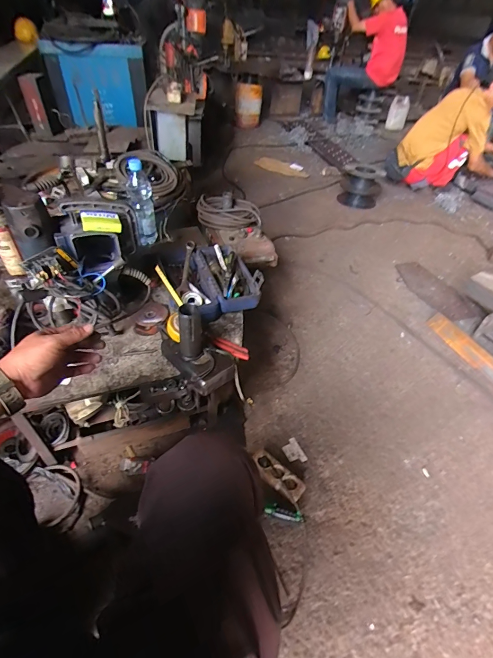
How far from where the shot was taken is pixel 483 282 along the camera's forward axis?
51.34 inches

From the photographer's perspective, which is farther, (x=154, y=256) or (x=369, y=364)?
(x=369, y=364)

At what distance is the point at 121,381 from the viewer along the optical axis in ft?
2.573

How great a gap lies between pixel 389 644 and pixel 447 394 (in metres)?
0.729

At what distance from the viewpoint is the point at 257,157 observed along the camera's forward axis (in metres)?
2.523

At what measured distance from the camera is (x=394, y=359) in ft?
4.160

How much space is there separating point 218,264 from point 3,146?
65.79 inches

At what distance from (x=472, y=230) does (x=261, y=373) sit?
160.2 centimetres

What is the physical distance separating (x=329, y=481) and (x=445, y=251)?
56.16 inches

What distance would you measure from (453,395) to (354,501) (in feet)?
1.730

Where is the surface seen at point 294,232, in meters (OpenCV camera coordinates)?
(0.261, -0.518, 1.876)

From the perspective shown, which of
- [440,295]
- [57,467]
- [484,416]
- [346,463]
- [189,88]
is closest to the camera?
[57,467]

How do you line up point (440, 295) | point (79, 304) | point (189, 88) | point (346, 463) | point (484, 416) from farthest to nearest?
point (189, 88) > point (440, 295) > point (484, 416) > point (346, 463) > point (79, 304)

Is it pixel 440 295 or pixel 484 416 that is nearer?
pixel 484 416

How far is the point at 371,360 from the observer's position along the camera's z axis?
1.262 metres

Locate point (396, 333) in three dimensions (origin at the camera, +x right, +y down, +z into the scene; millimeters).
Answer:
(585, 19, 1362)

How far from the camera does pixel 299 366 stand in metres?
1.222

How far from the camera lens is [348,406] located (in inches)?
44.25

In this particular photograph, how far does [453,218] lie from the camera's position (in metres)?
2.065

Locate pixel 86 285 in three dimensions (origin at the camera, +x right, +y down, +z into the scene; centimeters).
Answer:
(-34.3, -9.3, 74.8)

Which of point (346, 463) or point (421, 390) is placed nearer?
point (346, 463)

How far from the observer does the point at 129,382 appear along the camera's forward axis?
2.583 feet

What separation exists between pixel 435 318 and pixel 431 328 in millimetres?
63
